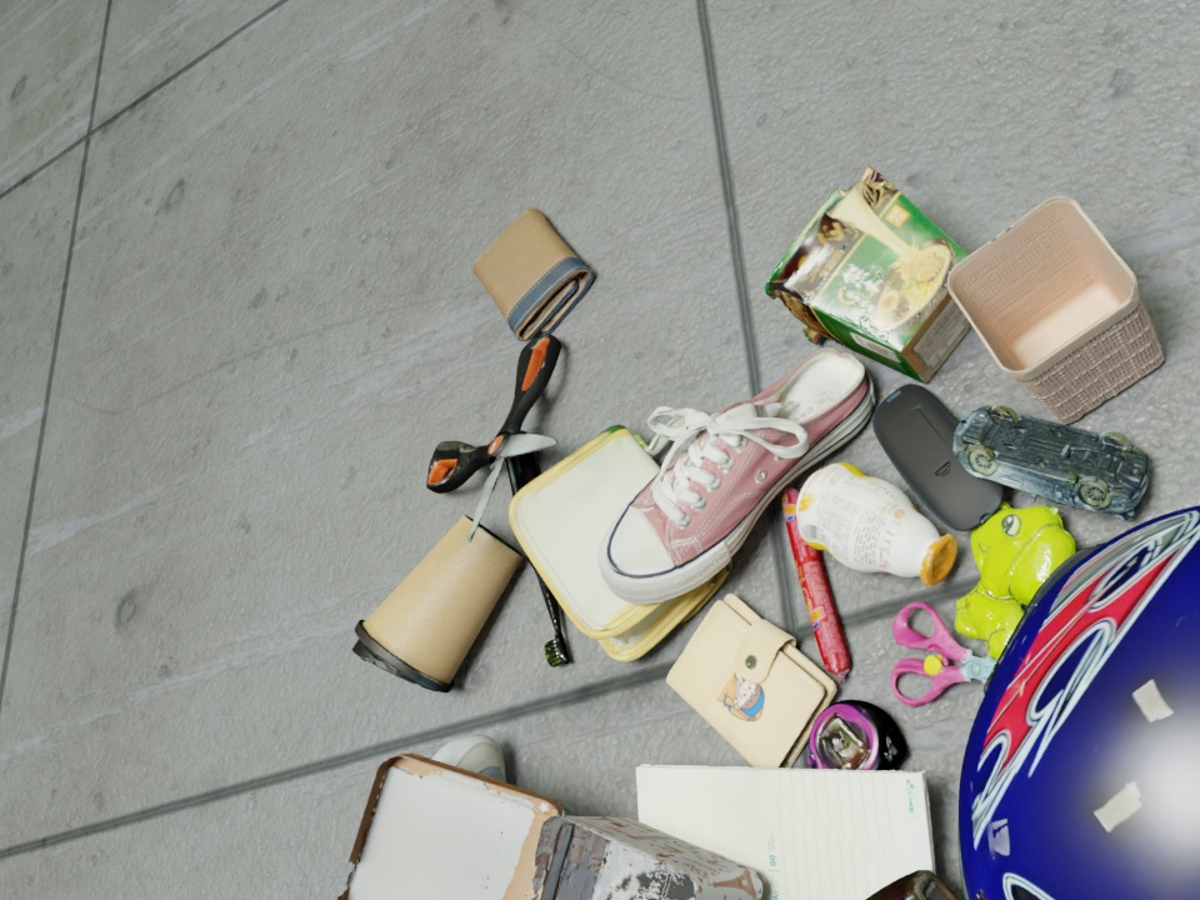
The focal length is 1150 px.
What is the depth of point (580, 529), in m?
0.844
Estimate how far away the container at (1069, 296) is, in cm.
71.4
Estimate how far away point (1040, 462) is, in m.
0.698
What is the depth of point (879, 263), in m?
0.744
